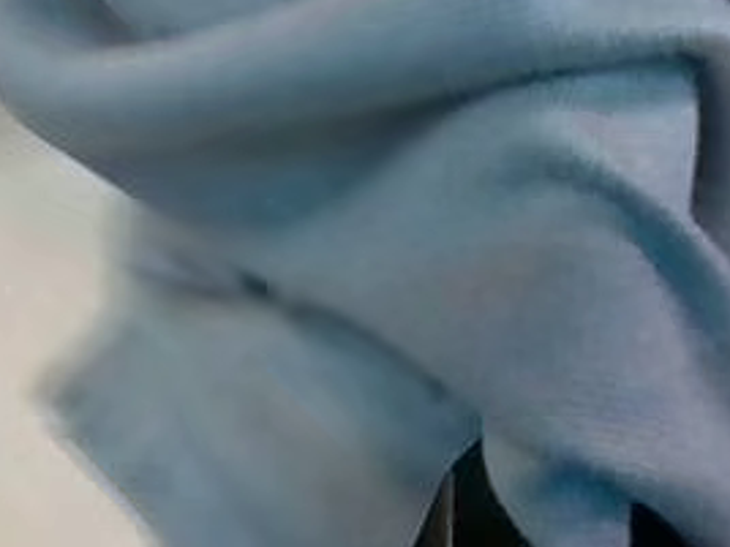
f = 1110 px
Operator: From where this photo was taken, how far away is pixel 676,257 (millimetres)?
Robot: approximately 72mm
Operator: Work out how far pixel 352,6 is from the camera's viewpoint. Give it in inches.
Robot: approximately 3.7in
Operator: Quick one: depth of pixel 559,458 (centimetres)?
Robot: approximately 7.3cm
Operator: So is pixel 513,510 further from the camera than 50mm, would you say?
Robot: yes
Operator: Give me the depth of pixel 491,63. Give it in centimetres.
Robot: approximately 8.3cm
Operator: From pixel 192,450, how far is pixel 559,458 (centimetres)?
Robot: approximately 8.1cm
